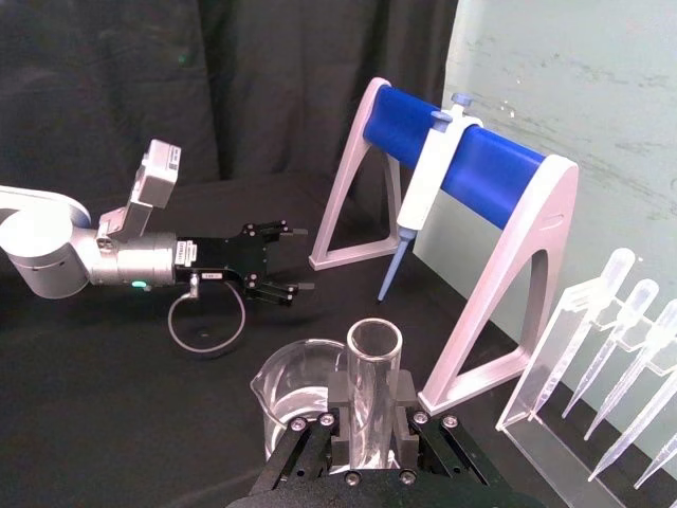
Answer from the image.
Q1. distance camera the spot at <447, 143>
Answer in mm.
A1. 391 mm

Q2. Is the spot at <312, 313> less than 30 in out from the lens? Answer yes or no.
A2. yes

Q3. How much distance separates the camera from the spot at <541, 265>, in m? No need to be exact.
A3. 0.39 m

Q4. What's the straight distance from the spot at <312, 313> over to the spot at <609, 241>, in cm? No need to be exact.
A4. 51 cm

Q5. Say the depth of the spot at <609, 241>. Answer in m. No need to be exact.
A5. 0.69 m

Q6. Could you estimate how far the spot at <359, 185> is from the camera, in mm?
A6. 989 mm

